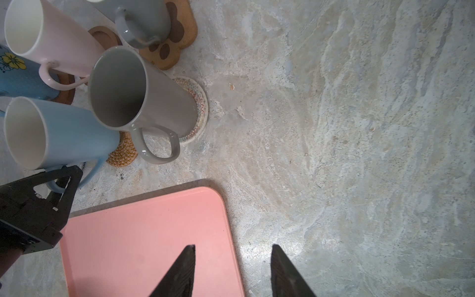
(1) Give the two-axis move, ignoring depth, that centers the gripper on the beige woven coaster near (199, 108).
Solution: 1.8 inches left; 1.4 inches up
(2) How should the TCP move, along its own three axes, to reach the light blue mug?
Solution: 8.0 inches left; 0.7 inches up; 6.0 inches forward
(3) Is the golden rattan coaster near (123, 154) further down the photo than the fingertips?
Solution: no
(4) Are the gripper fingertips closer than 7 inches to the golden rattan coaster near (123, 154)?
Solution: no
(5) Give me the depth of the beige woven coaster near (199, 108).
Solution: approx. 10.8 inches
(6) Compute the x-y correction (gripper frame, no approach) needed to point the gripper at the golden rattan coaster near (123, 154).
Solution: 7.8 inches left; 1.8 inches down
